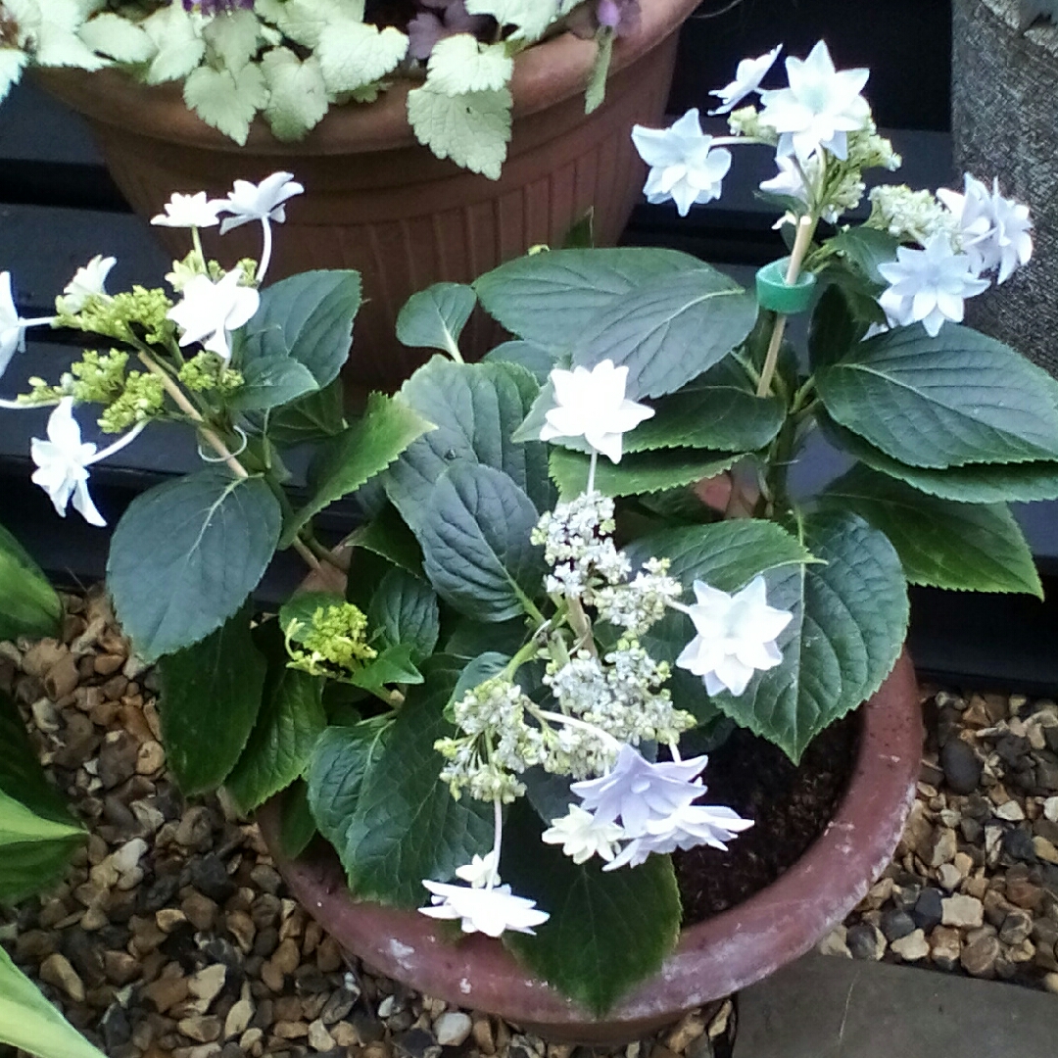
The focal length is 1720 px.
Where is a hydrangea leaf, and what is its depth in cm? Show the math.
Position in the image: (940, 536)
Edges: (831, 485), (1042, 589)
Size in the image = sqrt((1042 - 831)^2 + (589 - 485)^2) = 235 px
Physical size: about 11.1 cm
Depth = focal length * physical size / size in the image = 1720 * 11.1 / 235 = 81.2 cm
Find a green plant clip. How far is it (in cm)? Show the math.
Position in the image: (783, 290)
Edges: (756, 277), (810, 301)
Size in the image = sqrt((810 - 756)^2 + (301 - 277)^2) = 59 px
Physical size: about 2.6 cm
Depth = focal length * physical size / size in the image = 1720 * 2.6 / 59 = 75.8 cm
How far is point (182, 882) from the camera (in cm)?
114.6
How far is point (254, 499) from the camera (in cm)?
79.1
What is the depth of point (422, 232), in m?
1.013
